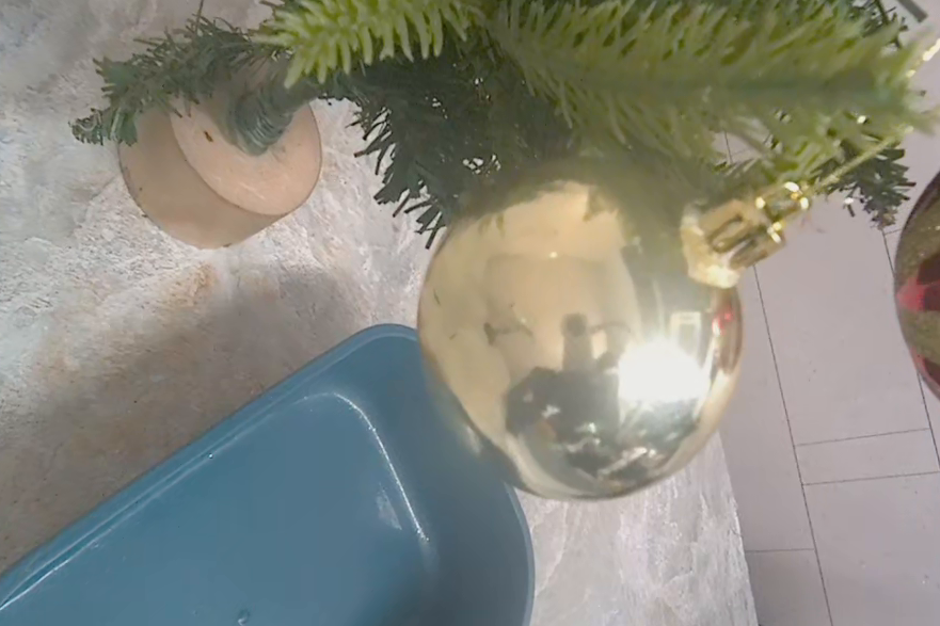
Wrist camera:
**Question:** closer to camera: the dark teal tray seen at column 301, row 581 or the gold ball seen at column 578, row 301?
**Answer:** The gold ball, I think.

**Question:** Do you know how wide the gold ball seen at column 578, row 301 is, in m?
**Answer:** 0.048 m, roughly.

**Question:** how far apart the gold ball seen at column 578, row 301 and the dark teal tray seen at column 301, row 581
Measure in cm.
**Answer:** Straight line: 26.9 cm.

